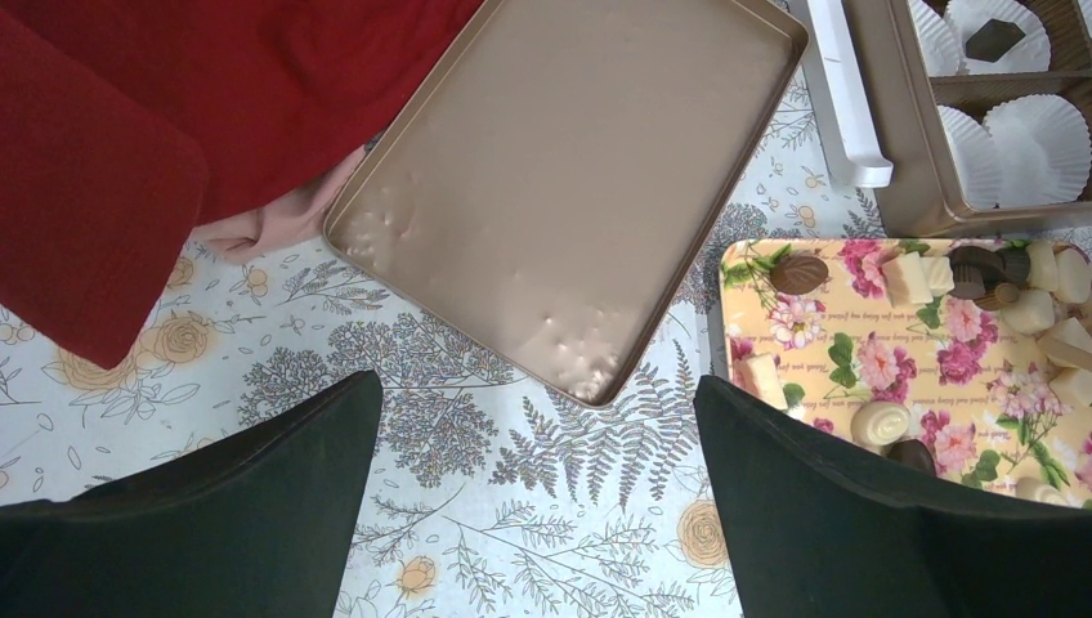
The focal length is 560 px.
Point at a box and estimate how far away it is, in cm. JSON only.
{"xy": [908, 129], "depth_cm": 36.4}
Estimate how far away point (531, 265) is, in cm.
34.7
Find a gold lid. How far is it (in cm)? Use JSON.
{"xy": [580, 193], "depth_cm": 36.1}
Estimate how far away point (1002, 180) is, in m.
0.411
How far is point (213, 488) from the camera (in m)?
0.074
